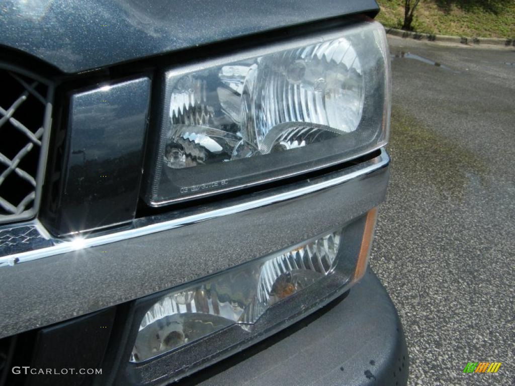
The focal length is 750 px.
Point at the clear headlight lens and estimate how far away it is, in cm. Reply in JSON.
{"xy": [272, 114], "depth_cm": 106.0}
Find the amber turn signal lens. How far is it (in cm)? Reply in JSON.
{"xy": [365, 244], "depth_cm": 119.1}
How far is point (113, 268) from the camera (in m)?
0.901
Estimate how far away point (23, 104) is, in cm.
87.6
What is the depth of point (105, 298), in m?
0.909
